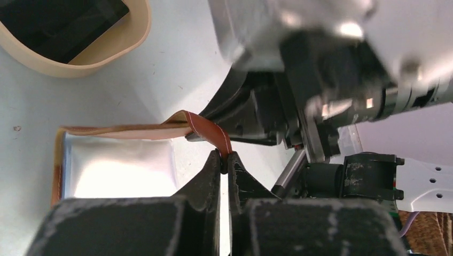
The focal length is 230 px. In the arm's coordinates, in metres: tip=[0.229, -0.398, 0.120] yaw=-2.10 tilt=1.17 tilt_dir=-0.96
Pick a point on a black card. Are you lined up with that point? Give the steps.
Black card: pixel (57, 26)
Going straight down, the gripper lands at: (225, 156)
Error right in the image ≈ -0.083 m
Error up in the image ≈ 0.095 m
Image right, in the arm's axes = (cos(yaw), sin(yaw)) = (cos(-2.10), sin(-2.10)) = (-0.505, -0.863)
Image up, in the arm's axes = (-sin(yaw), cos(yaw)) = (0.863, -0.505)
Move = error right · image right + error up · image up = -0.083 · (-0.505, -0.863) + 0.095 · (0.863, -0.505) = (0.124, 0.024) m
New position = tip + move = (0.229, -0.398) + (0.124, 0.024) = (0.353, -0.374) m
Distance to move = √(0.124² + 0.024²) = 0.126 m
Lined up (within 0.02 m)? 0.126 ≥ 0.02, so no
